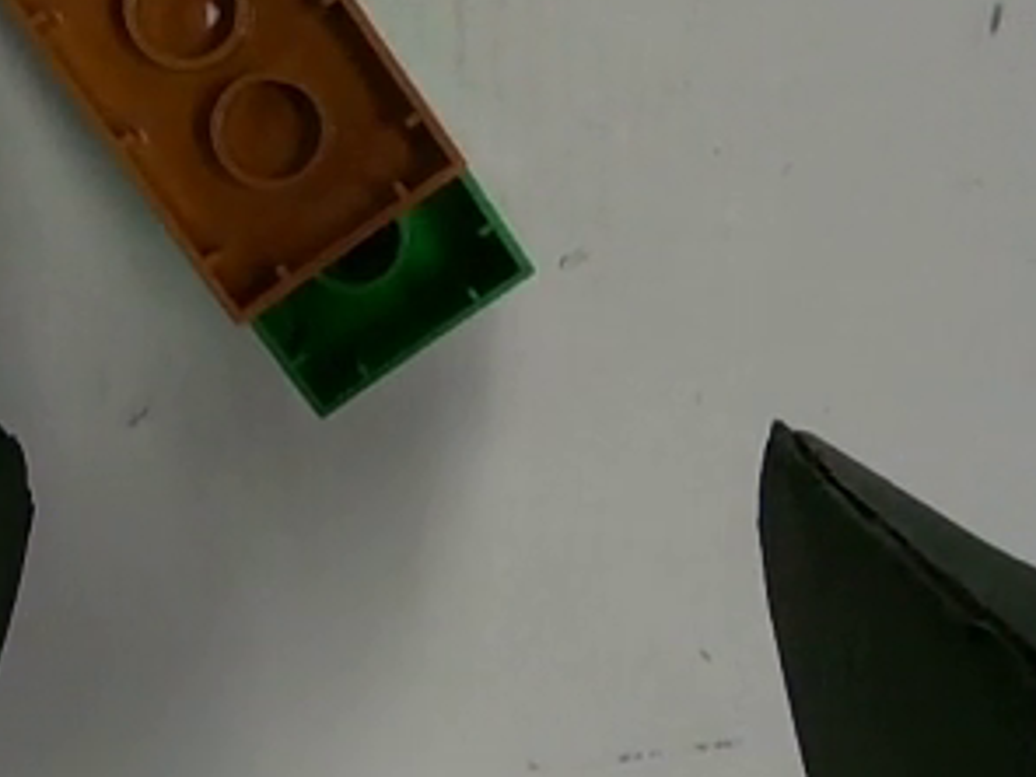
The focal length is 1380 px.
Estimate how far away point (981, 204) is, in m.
0.22
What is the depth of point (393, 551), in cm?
21.6
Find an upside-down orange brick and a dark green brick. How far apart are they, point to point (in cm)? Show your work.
Upside-down orange brick: pixel (204, 5), depth ≈ 15.2 cm
Dark green brick: pixel (393, 299), depth ≈ 16.4 cm
Difference across the image ≈ 3.8 cm
Depth difference = 16.4 - 15.2 = 1.2 cm
Distance = √(difference across the image² + depth difference²) = √(3.8² + 1.2²) = 4.0 cm
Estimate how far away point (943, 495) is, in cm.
24.8
